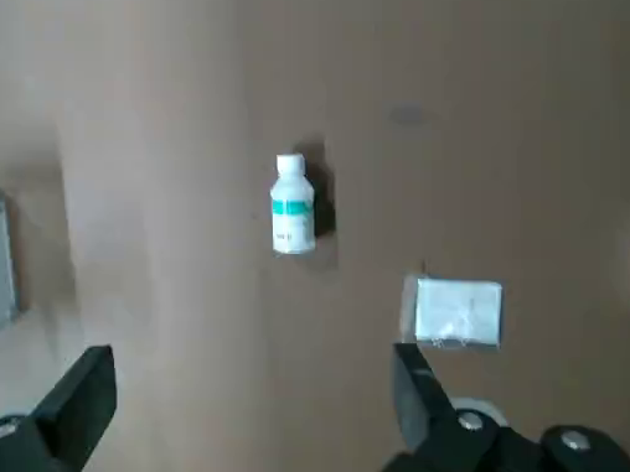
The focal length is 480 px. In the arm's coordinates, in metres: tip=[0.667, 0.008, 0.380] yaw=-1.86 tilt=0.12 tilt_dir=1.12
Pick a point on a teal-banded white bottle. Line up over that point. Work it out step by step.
Teal-banded white bottle: at (292, 211)
Where the gripper would land: (318, 198)
Offset right in the image ≈ -0.024 m
Offset up in the image ≈ -0.007 m
Image right, in the arm's axes = (cos(yaw), sin(yaw)) = (cos(-1.86), sin(-1.86)) = (-0.285, -0.958)
Image up, in the arm's axes = (-sin(yaw), cos(yaw)) = (0.958, -0.285)
Move = offset right × image right + offset up × image up = -0.024 × (-0.285, -0.958) + (-0.007) × (0.958, -0.285) = (0.000, 0.025) m
Target = tip + move = (0.667, 0.008) + (0.000, 0.025) = (0.667, 0.033) m
Length of the move = √(0.000² + 0.025²) = 0.025 m
Lined up already (within 0.02 m)? 0.025 ≥ 0.02, so no
